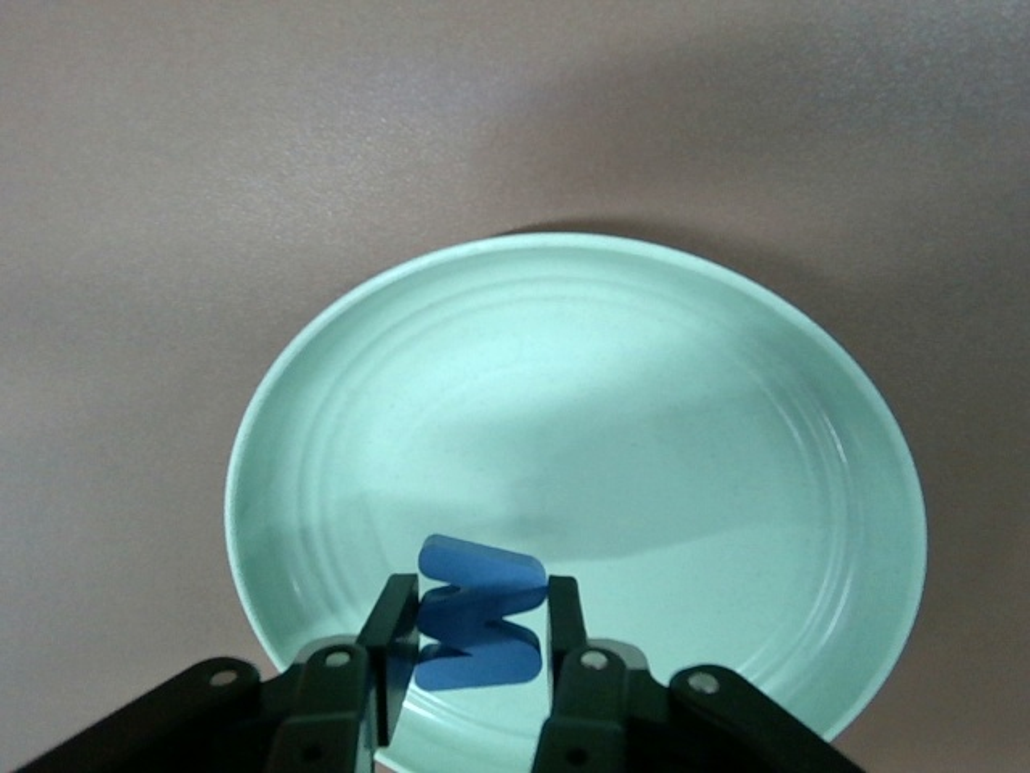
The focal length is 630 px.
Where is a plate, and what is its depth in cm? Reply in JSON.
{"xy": [602, 406], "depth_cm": 18.4}
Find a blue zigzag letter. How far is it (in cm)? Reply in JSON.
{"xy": [485, 651], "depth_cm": 15.0}
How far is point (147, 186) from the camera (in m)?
0.180
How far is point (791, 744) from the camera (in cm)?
9.3
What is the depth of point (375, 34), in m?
0.160
